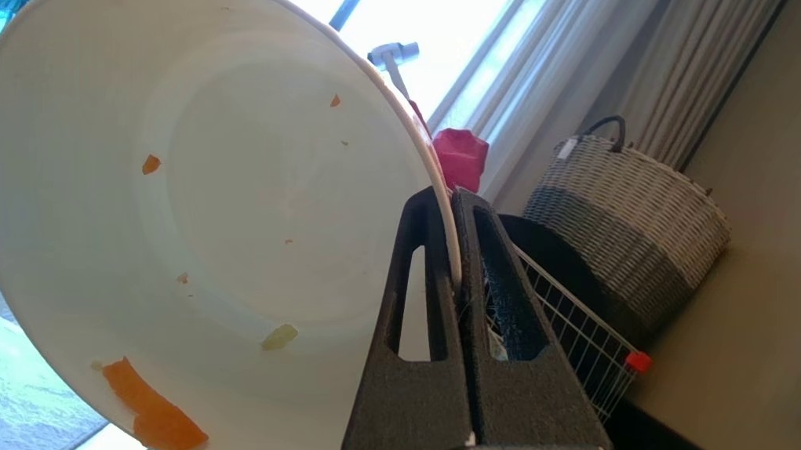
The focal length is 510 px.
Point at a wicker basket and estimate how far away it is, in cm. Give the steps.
Position in the image: (637, 218)
Edge pixels: (553, 160), (694, 291)
Span in the image = √((694 - 553)² + (291 - 160)²) = 192 px
True span ≈ 37.1 cm
Distance from the camera = focal length × true span / span in the image = 510 × 37.1 / 192 = 98.5 cm
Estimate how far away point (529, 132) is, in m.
1.256
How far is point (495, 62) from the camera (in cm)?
136.6
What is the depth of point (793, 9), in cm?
126.8
